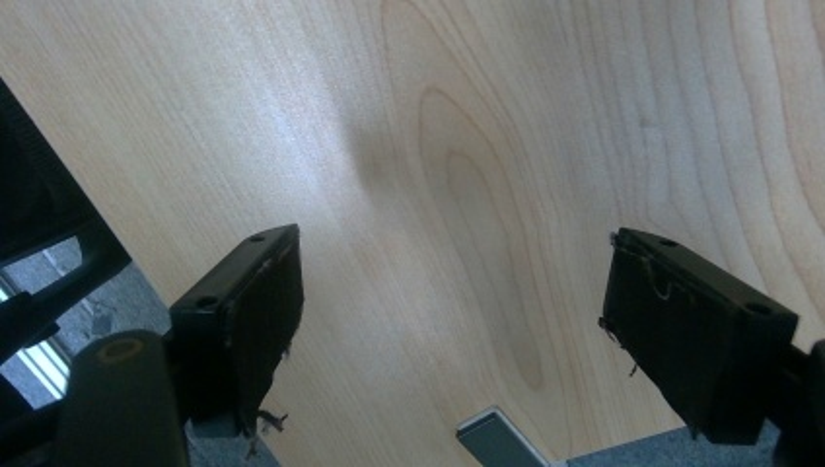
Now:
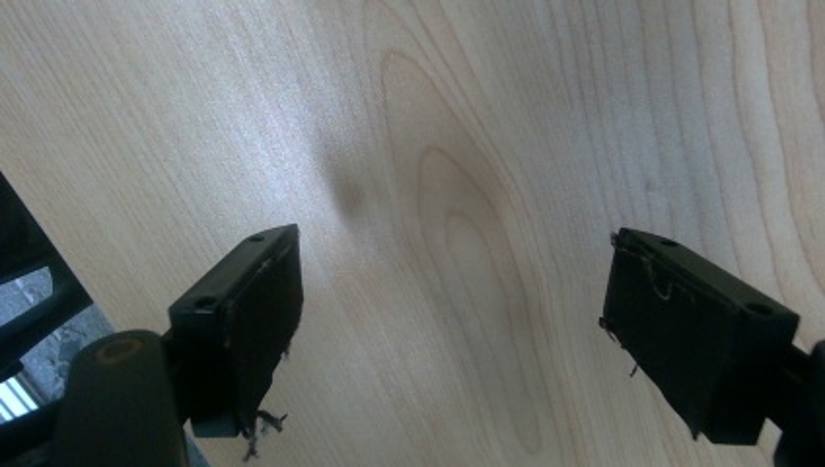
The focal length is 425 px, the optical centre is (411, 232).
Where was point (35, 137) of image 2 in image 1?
[64, 89]
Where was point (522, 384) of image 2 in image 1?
[524, 321]
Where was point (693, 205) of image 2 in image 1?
[689, 141]
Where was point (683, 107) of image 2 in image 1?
[678, 42]
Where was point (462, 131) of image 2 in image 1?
[460, 72]
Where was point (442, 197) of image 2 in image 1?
[443, 138]
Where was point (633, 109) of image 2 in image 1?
[627, 45]
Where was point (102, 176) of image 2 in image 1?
[125, 125]
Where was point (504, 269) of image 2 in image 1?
[504, 208]
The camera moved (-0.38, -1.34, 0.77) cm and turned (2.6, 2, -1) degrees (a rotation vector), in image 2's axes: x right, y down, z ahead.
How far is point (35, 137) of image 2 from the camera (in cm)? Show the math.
Same point in image 1: (64, 89)
Lens distortion: small
Corrected for the turn = (64, 89) rotated by (-2.6, -2, 1) degrees = (46, 100)
Shift in y = 100 - 137 = -37 px
Pixels from centre = 100 - 232 = -132 px
Depth = (focal length · move down - pixels from centre · move ahead) / shift = (425 · (-1.34) - (-132) · 0.77) / (-37) = (-569.5 - (-101.64)) / (-37) = -467.86 / (-37) = 12.6 cm
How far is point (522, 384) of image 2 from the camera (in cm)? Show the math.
Same point in image 1: (524, 321)
Lens distortion: small
Corrected for the turn = (524, 321) rotated by (-2.6, -2, 1) degrees = (508, 342)
Shift in y = 342 - 384 = -42 px
Pixels from centre = 342 - 232 = 110 px
Depth = (focal length · move down - pixels from centre · move ahead) / shift = (425 · (-1.34) - 110 · 0.77) / (-42) = (-569.5 - 84.7) / (-42) = -654.2 / (-42) = 15.6 cm
